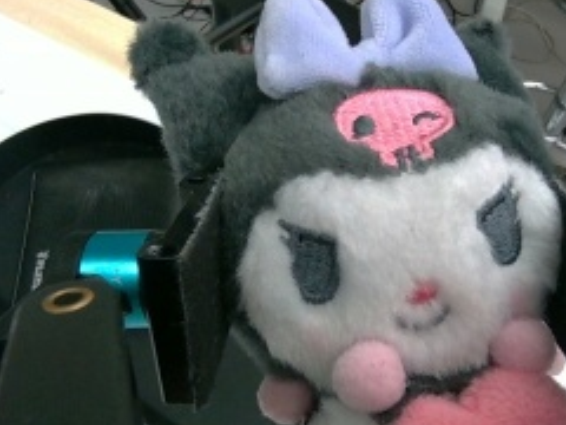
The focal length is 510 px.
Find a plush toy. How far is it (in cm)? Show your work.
Position in the image: (369, 140)
Edges: (241, 318), (557, 217)
Size in pixels = √((557 − 241)² + (318 − 217)²) = 332 px
Real size ≈ 5.9 cm
Depth = focal length × real size ÷ size in pixels = 510 × 5.9 ÷ 332 = 9.1 cm
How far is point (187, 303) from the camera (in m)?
0.076
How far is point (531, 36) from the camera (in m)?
1.590
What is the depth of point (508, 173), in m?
0.088
